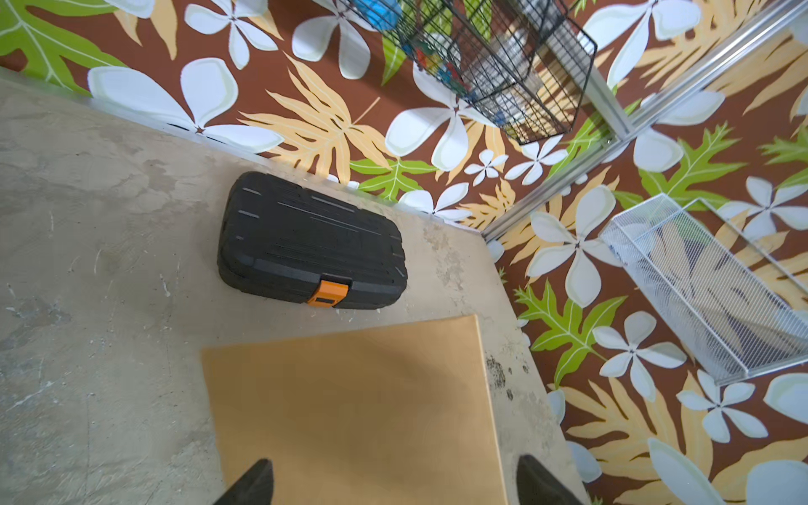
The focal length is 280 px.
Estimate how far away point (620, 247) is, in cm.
49.4
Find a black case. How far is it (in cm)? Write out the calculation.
Location: (306, 240)
Edge pixels: (221, 226), (405, 263)
Apparent span = sqrt((405 - 221)^2 + (263 - 226)^2) = 188 px
Physical span ≈ 23.5 cm
Distance from the camera = focal length * physical span / apparent span = 280 * 23.5 / 188 = 35.0 cm
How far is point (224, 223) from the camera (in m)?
0.313
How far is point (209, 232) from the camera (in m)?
0.340
